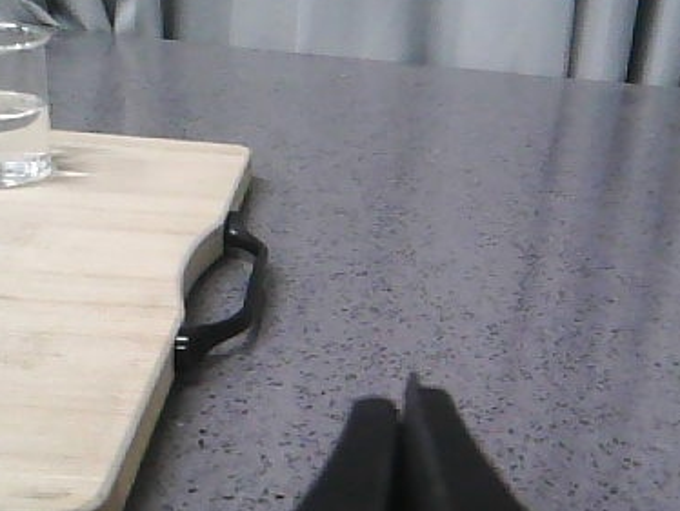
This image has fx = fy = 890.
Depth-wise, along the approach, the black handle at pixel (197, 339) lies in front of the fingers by 0.157 m.
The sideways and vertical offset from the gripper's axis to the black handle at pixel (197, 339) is 0.066 m left and 0.067 m down.
